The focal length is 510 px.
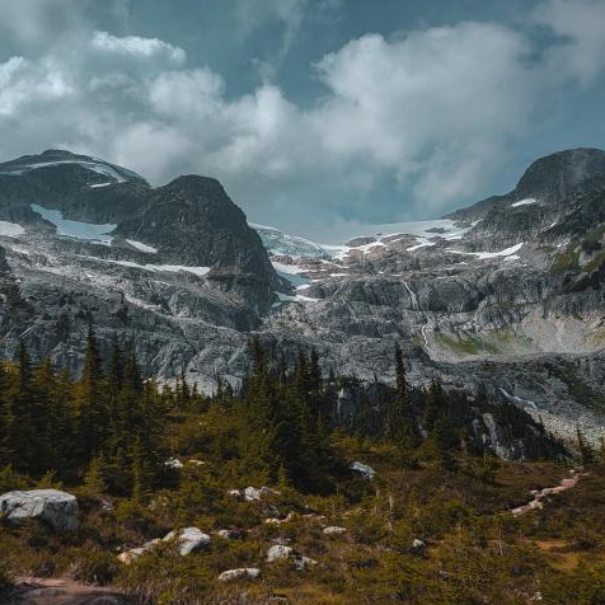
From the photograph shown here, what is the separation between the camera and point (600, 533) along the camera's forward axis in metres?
28.7

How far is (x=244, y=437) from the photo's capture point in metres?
40.2

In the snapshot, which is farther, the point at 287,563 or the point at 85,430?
the point at 85,430

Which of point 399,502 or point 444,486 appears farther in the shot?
point 444,486

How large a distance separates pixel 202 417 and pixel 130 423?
2546cm

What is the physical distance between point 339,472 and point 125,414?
54.0 feet

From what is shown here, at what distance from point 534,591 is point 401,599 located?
470 centimetres

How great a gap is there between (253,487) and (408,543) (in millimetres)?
11234

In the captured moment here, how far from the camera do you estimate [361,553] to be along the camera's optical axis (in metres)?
20.4

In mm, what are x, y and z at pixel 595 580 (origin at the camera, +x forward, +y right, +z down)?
(10773, 5744, 5491)

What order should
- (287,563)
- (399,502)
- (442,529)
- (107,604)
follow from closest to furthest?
(107,604), (287,563), (442,529), (399,502)

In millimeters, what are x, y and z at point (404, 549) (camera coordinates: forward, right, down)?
(22020, 4172, 10279)

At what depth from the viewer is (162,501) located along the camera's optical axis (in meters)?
24.3

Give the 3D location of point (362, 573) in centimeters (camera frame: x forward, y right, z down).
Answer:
(1734, 192, 891)

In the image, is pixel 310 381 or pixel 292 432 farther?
pixel 310 381

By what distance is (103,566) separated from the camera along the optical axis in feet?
35.3

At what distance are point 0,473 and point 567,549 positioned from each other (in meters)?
25.2

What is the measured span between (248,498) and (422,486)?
50.6 feet

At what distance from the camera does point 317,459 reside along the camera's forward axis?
3819 centimetres

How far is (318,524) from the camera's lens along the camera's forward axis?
25.2m

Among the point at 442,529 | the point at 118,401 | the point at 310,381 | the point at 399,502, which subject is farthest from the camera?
the point at 310,381

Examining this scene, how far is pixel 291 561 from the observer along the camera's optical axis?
1821cm

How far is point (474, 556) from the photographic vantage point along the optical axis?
21.8m
